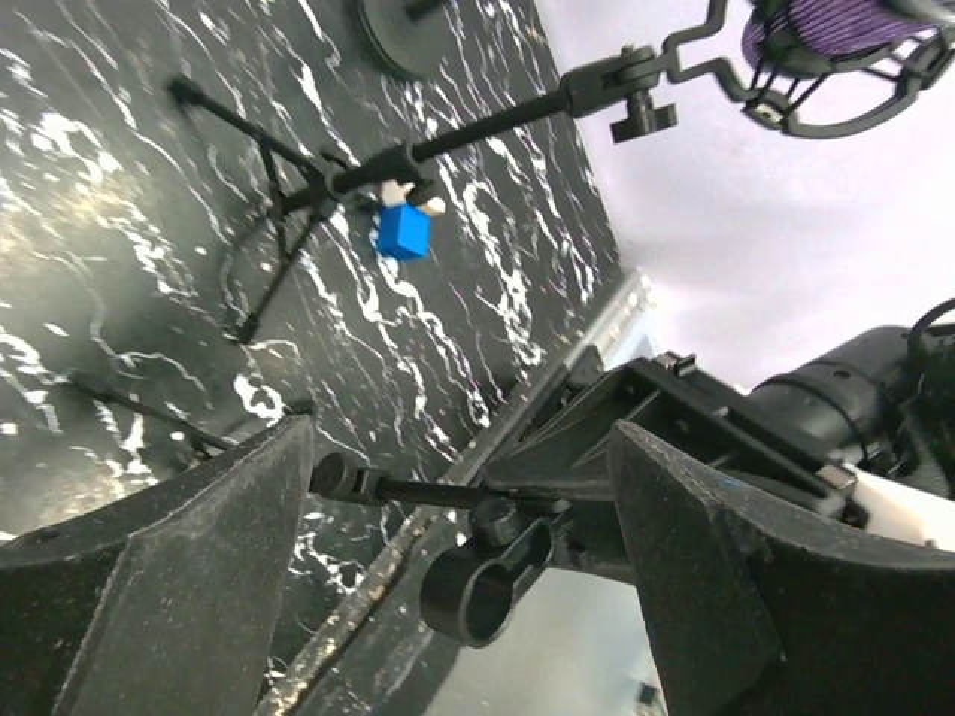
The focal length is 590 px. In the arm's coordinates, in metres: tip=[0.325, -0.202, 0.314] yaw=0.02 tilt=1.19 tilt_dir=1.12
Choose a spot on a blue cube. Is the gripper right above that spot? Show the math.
Blue cube: pixel (403, 231)
Going straight down, the gripper lands at: (89, 424)
Offset right in the picture ≈ 0.214 m
Offset up in the picture ≈ 0.163 m
Picture right, in the arm's axes = (cos(yaw), sin(yaw)) = (cos(0.02), sin(0.02)) = (1.000, 0.020)
Picture up, in the arm's axes = (-sin(yaw), cos(yaw)) = (-0.020, 1.000)
Move = offset right × picture right + offset up × picture up = 0.214 × (1.000, 0.020) + 0.163 × (-0.020, 1.000) = (0.211, 0.167) m
Target = tip + move = (0.325, -0.202) + (0.211, 0.167) = (0.536, -0.035) m
Length of the move = √(0.211² + 0.167²) = 0.269 m
Lined up (within 0.02 m)? 0.269 ≥ 0.02, so no
